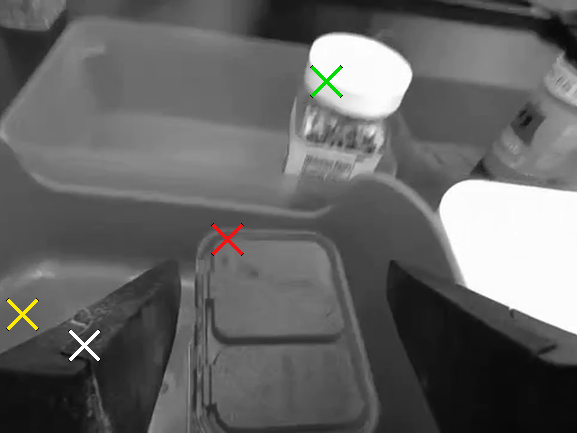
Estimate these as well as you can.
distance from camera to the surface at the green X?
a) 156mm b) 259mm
a
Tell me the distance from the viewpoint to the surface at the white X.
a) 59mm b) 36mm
a
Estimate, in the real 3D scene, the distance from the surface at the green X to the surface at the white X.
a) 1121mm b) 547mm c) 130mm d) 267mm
c
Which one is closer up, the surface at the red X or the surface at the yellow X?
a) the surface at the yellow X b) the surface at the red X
b
